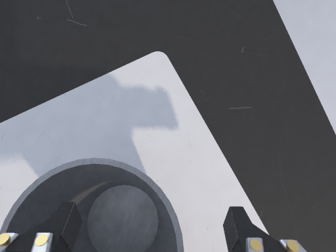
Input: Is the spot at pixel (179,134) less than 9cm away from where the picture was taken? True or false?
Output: false
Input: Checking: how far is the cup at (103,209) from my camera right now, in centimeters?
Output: approximately 17.3cm
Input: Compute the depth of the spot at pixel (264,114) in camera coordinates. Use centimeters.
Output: approximately 19.3cm
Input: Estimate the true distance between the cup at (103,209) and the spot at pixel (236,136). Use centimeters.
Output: approximately 12.6cm
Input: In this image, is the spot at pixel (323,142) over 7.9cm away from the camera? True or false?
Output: true
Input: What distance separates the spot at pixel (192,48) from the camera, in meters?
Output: approximately 0.209m
